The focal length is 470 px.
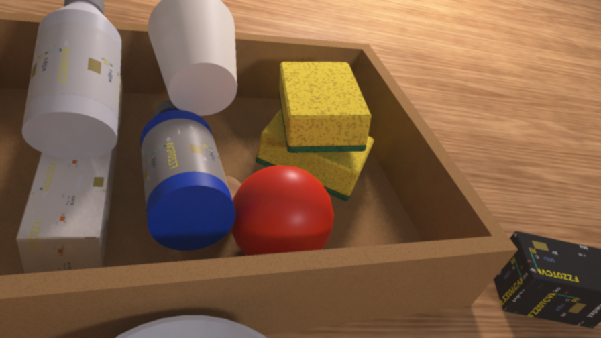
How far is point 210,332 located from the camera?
10.92 inches

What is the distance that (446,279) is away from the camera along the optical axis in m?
0.348

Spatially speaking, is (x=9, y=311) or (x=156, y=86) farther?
(x=156, y=86)

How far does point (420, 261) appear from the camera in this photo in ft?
1.043

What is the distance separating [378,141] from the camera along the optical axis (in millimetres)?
504

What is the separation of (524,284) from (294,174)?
8.07 inches

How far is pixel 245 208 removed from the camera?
33.0cm

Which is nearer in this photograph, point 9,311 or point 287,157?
point 9,311

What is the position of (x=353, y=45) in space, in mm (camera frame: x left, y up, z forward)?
(-61, 140, 537)

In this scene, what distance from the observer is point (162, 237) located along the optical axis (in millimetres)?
314

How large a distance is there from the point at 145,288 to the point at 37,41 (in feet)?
0.687

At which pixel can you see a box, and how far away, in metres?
(552, 281), 0.367 metres

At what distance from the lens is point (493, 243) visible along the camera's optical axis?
34.4 centimetres

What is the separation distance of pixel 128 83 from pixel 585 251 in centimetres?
45.7

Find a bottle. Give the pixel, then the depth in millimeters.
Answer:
(184, 181), 300 millimeters

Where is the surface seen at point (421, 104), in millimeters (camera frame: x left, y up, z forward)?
(-160, 85, 626)

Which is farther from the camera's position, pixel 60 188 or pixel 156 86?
pixel 156 86

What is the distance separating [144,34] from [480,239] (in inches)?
13.90

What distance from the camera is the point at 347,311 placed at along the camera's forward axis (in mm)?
340

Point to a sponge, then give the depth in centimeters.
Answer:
(322, 108), 40.2 centimeters
